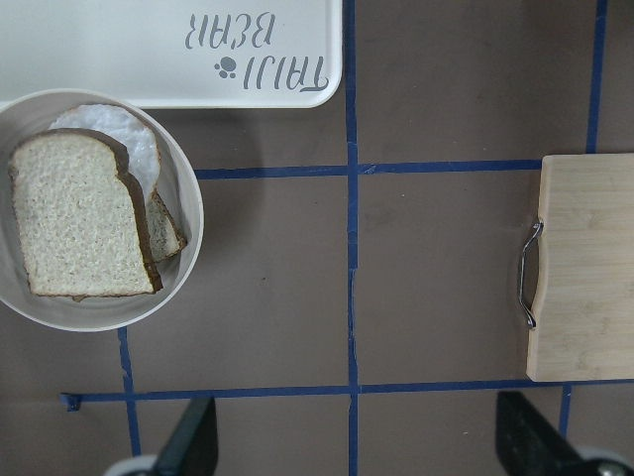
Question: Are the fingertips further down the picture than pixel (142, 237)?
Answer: Yes.

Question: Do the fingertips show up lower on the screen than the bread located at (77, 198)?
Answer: Yes.

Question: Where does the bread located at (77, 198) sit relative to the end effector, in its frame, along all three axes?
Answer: Travel 19.3 centimetres left, 6.6 centimetres up and 19.1 centimetres forward.

